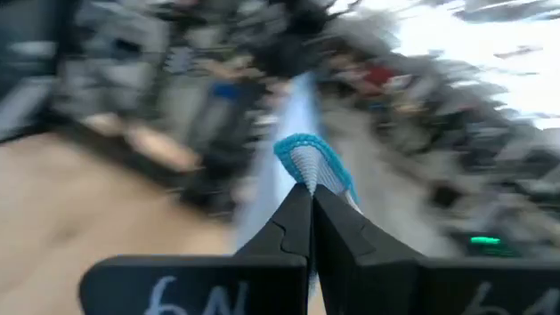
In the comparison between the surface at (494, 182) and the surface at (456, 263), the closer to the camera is the surface at (456, 263).
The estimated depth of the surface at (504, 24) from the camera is 3.26 m.
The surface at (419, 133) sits 4.30 m from the camera.
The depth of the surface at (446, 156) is 4.14 m.
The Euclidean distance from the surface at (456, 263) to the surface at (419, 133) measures 4.75 m.
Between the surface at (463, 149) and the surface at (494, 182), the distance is 0.69 m.
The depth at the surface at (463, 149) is 3.95 m.
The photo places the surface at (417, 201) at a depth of 4.15 m.
